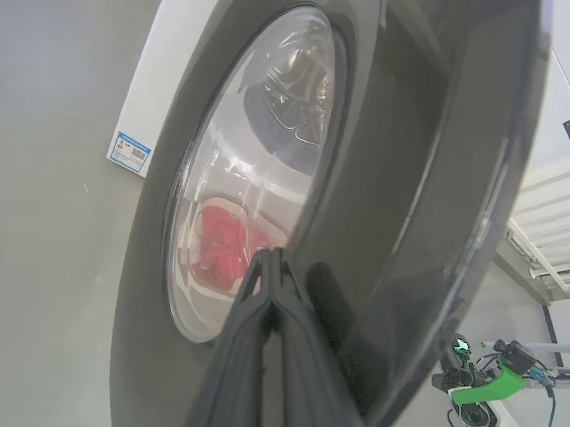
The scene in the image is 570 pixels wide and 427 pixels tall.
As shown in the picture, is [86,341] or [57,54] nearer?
[86,341]

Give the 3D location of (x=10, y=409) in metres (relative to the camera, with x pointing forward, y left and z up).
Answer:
(0.427, 0.461, -0.330)

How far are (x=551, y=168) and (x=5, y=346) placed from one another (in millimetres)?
2286

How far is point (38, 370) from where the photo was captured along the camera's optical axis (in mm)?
473

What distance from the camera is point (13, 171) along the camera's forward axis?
1.897 ft

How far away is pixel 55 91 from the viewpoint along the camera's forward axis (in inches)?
27.73

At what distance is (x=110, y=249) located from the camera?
64.0cm

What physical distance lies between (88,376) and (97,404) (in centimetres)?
5.5

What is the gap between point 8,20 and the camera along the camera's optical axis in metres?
0.69

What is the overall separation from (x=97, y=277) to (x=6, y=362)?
0.677 feet

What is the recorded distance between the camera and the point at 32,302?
511mm

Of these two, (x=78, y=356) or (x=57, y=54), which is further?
(x=57, y=54)

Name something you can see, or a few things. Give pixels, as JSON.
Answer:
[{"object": "door", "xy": [396, 178]}]

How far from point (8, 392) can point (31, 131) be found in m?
0.55

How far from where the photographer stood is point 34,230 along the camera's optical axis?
1.840 feet

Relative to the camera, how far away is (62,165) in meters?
0.65

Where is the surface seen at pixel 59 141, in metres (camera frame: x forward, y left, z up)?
(0.664, 0.539, 0.173)
